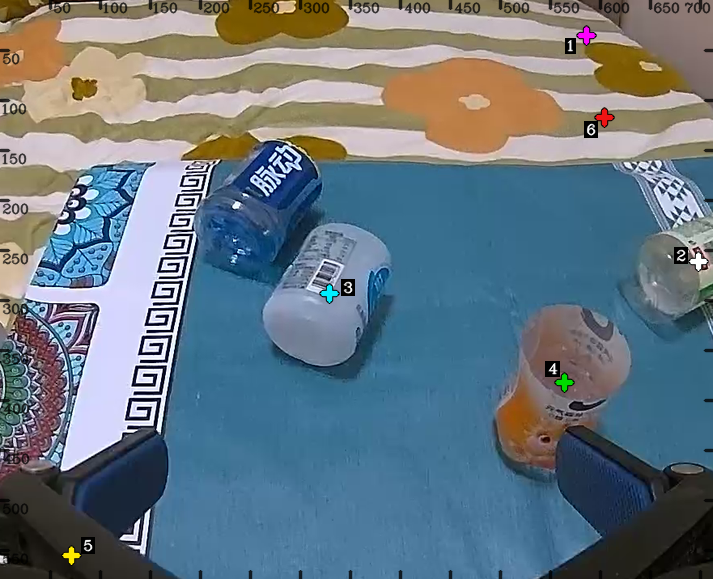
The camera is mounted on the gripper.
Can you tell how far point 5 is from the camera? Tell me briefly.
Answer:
The depth is 6.8 cm.
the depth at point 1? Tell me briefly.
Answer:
115.9 cm.
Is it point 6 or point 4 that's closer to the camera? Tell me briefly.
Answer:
Point 4 is closer.
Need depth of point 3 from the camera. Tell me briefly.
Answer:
Roughly 34.6 cm.
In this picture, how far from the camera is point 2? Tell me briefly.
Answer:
It's about 37.2 cm away.
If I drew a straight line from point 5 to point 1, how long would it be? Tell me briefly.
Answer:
134.9 cm
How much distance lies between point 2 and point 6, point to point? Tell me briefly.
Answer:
It's about 63.1 cm.
